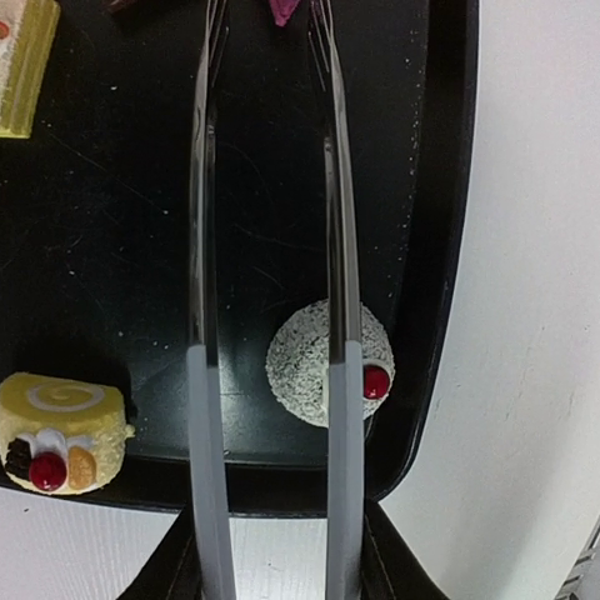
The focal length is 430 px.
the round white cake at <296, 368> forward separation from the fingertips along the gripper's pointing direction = 76 millimetres
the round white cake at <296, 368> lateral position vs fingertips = 6 millimetres to the right
